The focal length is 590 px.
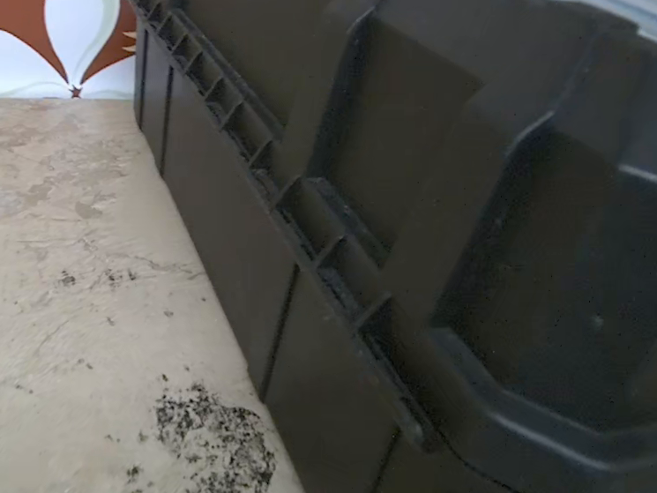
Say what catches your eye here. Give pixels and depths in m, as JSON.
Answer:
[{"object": "toolbox", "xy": [481, 182], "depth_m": 0.144}]

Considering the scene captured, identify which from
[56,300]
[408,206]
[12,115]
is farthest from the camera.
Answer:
[12,115]

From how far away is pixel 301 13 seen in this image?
219 millimetres

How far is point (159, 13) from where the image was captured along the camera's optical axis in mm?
343

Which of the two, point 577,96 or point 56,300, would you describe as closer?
point 577,96

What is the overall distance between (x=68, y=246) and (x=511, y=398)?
0.252 m

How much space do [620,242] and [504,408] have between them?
4.0cm

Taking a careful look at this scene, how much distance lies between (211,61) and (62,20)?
0.905 ft

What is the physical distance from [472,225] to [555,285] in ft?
0.064

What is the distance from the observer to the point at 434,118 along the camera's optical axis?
0.167 meters

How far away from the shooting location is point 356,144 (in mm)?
193

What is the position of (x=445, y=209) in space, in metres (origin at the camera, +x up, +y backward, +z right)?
(0.009, -0.152, 0.026)

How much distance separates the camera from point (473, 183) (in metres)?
0.145

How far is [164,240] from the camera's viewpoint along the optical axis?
34.8 cm

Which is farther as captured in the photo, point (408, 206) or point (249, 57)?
point (249, 57)

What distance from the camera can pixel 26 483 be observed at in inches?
8.23

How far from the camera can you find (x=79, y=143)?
410mm

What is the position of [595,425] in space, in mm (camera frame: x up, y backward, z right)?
(-35, -149, 54)
